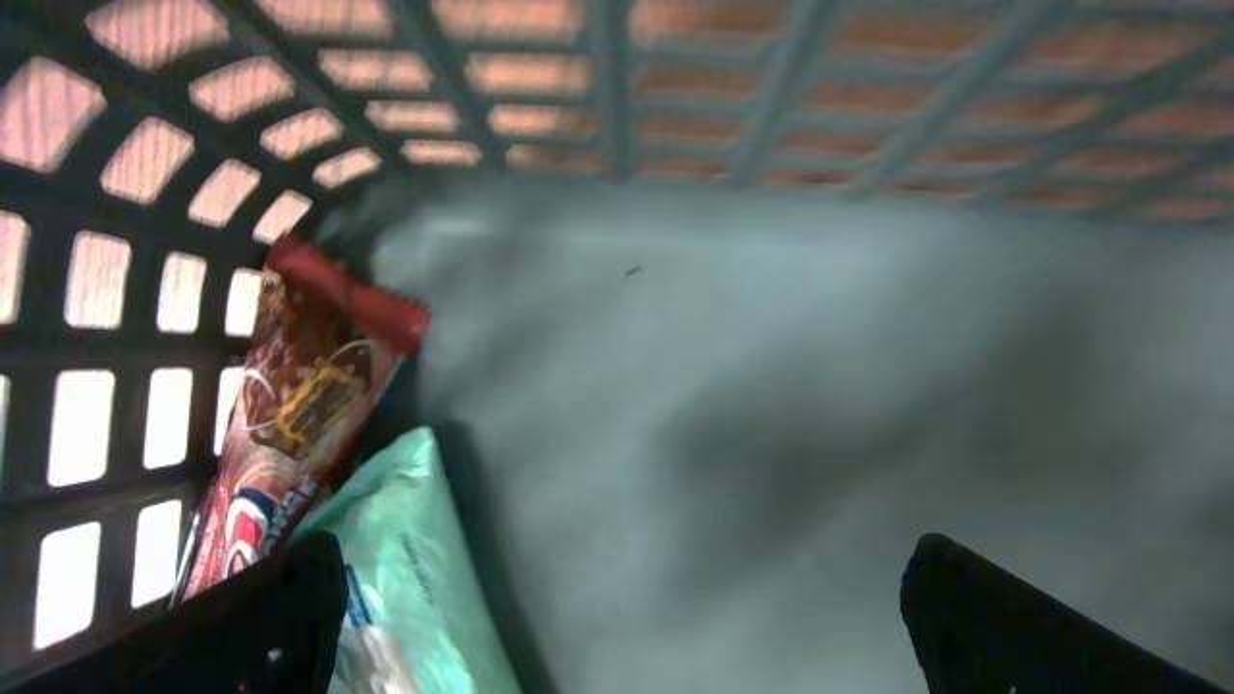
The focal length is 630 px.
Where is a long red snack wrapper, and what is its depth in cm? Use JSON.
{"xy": [336, 334], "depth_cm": 20.4}
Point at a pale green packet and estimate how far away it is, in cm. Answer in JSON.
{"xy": [417, 613], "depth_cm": 18.8}
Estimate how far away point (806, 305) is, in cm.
20.6
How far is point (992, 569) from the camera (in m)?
0.08
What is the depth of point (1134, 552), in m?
0.20
